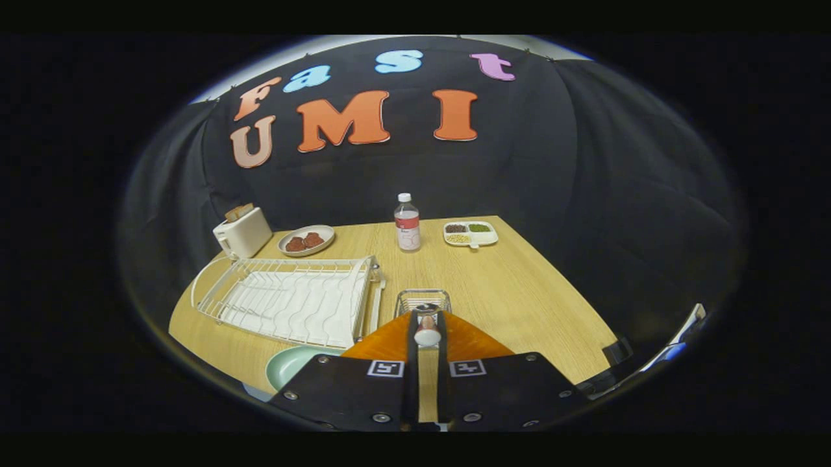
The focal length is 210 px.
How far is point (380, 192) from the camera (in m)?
0.774
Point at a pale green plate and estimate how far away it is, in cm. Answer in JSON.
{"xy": [287, 362], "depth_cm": 23.0}
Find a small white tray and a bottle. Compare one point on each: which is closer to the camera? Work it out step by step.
Small white tray: pixel (480, 237), depth ~ 58.8 cm
Bottle: pixel (405, 213), depth ~ 50.5 cm
Depths: 50.5 < 58.8
Answer: bottle
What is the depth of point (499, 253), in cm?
52.4
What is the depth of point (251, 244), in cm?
54.4
